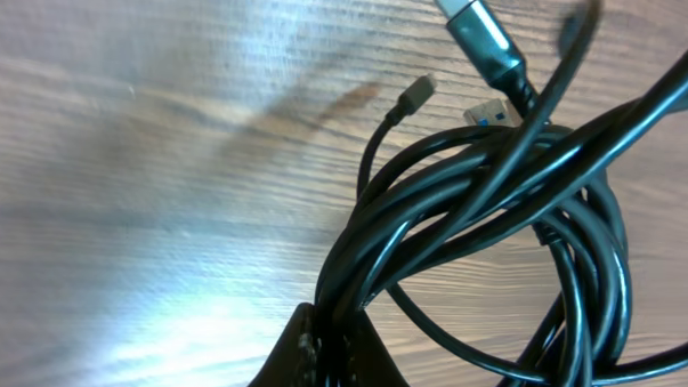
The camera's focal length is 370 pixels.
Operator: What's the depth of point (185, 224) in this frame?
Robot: From the look of it, point (185, 224) is 22.4 cm from the camera.
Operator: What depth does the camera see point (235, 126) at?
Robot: The range from the camera to point (235, 126) is 21.5 cm.
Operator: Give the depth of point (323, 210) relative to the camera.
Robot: The z-distance from the camera to point (323, 210) is 24.9 cm.
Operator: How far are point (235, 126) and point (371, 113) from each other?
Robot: Measured point to point, point (235, 126) and point (371, 113) are 8.5 cm apart.
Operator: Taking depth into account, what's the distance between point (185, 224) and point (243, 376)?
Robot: A straight line from point (185, 224) to point (243, 376) would be 12.6 cm long.
